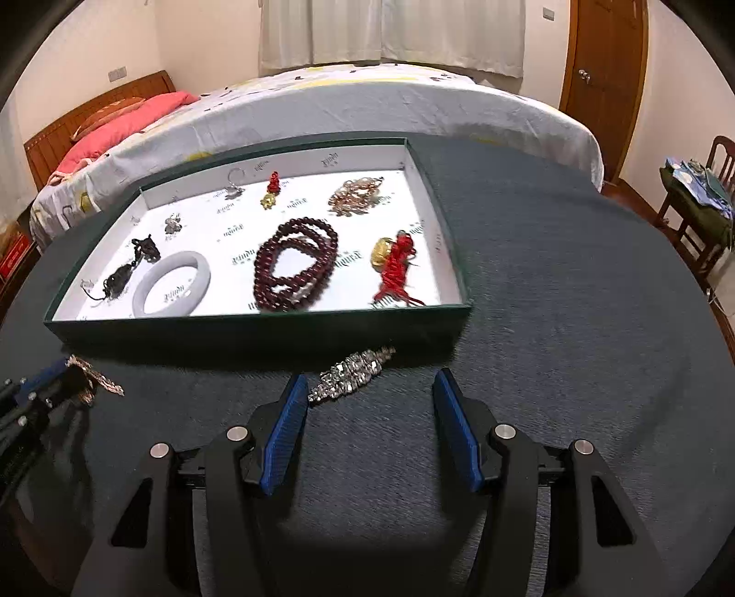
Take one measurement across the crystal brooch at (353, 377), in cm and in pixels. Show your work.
True span: about 1.4 cm
Endpoints: (342, 360), (360, 387)
Span in the image = sqrt((360 - 342)^2 + (387 - 360)^2) = 32 px
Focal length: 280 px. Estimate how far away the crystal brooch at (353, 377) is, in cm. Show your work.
Depth = focal length * true span / span in the image = 280 * 1.4 / 32 = 12.2 cm
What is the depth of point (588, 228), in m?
0.207
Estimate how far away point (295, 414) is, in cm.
9.9
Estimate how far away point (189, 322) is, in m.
0.108
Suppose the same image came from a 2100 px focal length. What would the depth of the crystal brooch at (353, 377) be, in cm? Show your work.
Depth = focal length * true span / span in the image = 2100 * 1.4 / 32 = 91.9 cm
